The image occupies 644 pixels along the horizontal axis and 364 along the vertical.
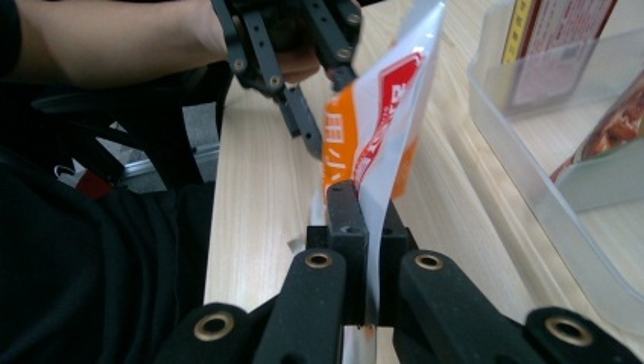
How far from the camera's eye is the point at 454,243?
0.782 feet

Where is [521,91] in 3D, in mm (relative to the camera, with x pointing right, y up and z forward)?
(167, 76, 272)

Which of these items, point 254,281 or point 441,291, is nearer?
point 441,291

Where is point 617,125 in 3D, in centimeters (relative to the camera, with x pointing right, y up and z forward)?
(16.9, 3.3, 18.6)

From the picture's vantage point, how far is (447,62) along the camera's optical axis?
0.369 m

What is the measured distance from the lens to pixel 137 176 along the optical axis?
1.479m

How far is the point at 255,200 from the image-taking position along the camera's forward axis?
0.308 meters

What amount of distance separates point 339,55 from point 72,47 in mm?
337

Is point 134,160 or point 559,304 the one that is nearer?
point 559,304

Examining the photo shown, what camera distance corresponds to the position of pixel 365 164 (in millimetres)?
105

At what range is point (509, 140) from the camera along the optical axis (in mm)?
230

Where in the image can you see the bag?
(372, 143)

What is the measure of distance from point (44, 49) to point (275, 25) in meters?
0.315

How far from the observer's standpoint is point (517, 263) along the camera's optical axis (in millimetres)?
220

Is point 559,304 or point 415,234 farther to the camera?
point 415,234

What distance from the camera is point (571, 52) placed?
247 millimetres

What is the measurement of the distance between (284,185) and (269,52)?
15.5 cm

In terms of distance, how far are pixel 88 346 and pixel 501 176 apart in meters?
0.361
